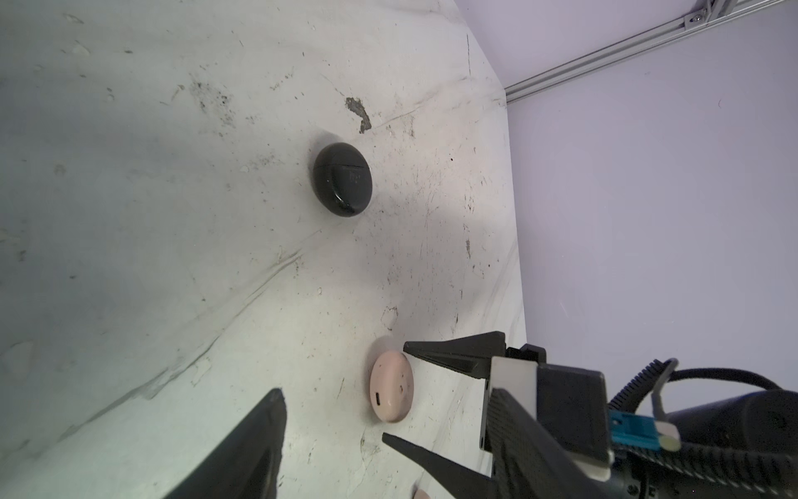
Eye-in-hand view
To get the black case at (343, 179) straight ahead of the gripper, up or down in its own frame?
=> Go up.
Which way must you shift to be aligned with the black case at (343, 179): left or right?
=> From what I can see, left.
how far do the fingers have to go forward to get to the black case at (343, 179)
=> Estimated 5.0 inches.
